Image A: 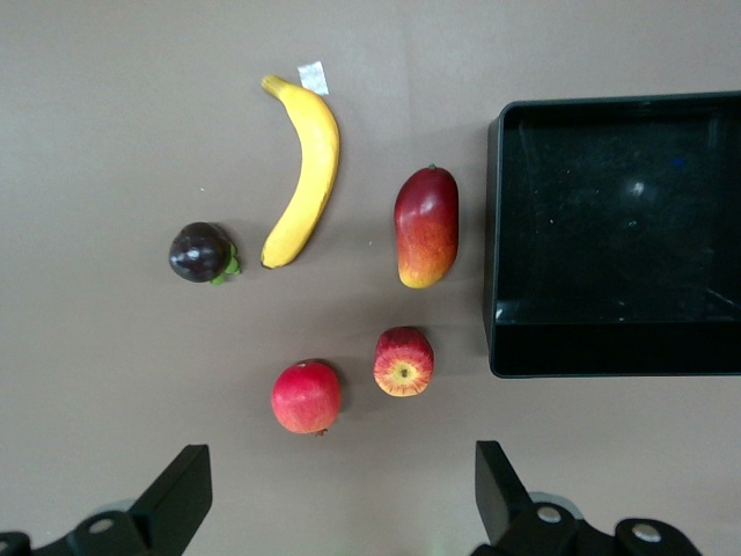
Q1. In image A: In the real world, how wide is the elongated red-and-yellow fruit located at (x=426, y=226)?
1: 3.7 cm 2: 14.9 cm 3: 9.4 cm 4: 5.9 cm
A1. 4: 5.9 cm

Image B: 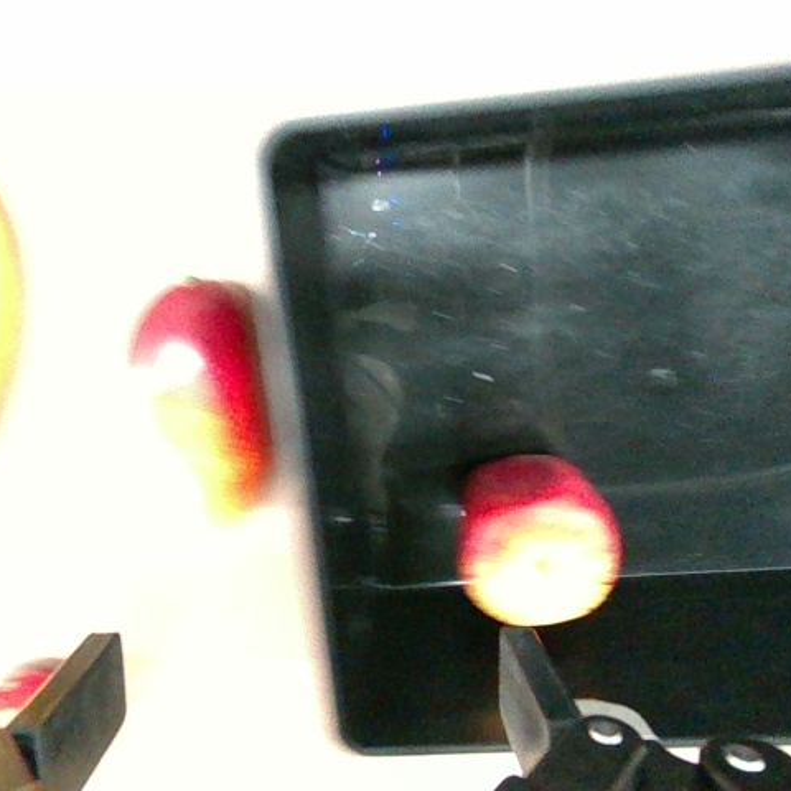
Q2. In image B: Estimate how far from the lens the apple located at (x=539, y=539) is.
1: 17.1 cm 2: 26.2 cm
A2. 2: 26.2 cm

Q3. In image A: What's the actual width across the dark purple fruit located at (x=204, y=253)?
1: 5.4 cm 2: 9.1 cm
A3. 1: 5.4 cm

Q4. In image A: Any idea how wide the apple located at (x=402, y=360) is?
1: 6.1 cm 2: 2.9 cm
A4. 1: 6.1 cm

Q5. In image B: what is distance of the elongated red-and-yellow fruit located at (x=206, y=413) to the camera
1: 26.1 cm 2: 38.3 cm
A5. 1: 26.1 cm

